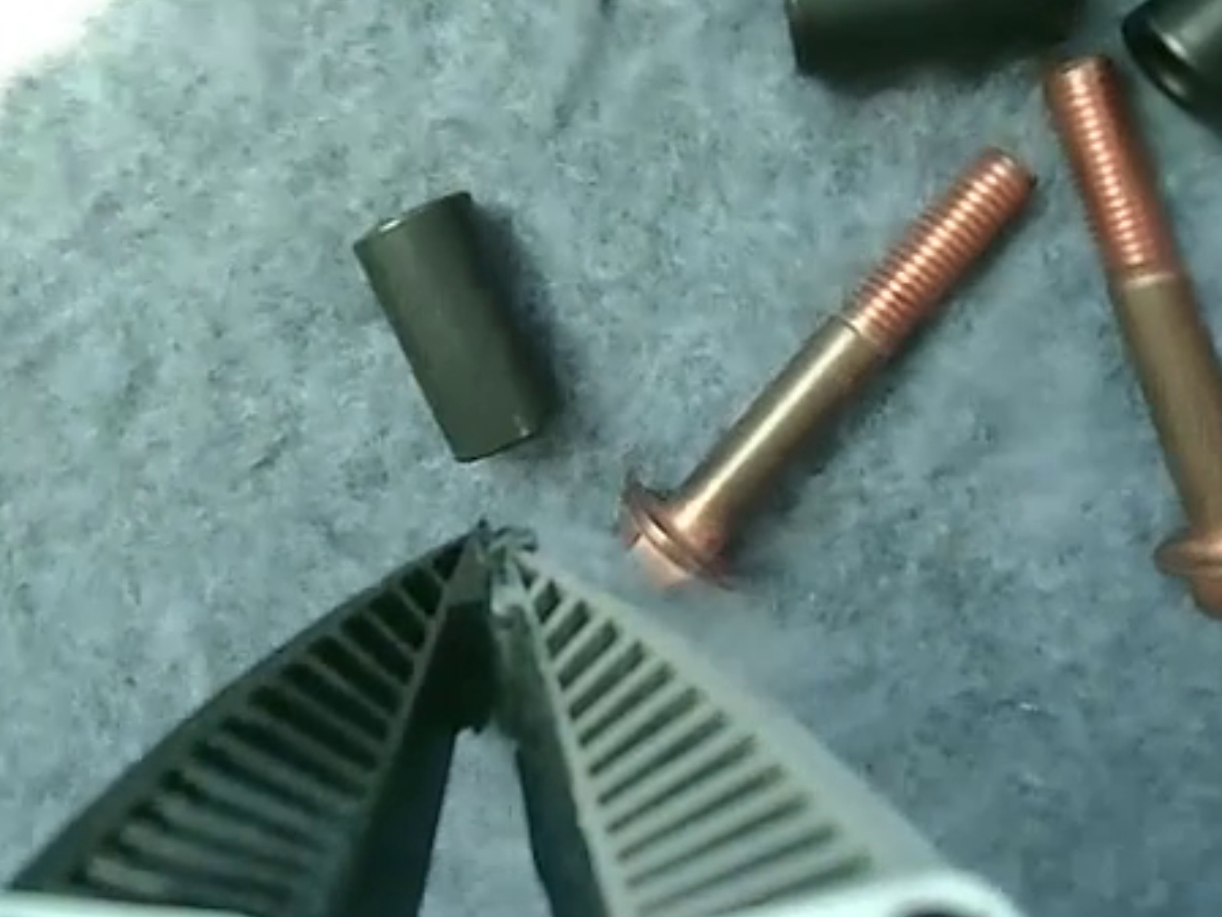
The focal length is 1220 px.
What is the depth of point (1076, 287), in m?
0.163
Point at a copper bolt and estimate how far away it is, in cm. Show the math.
Location: (679, 531)
Edges: (643, 562), (987, 151)
Span in pixels = √((987 - 643)² + (562 - 151)²) = 536 px
Physical span ≈ 7.0 cm
Depth = focal length × physical span / span in pixels = 1220 × 7.0 / 536 = 15.9 cm
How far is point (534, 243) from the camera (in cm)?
17.5
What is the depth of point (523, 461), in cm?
18.1
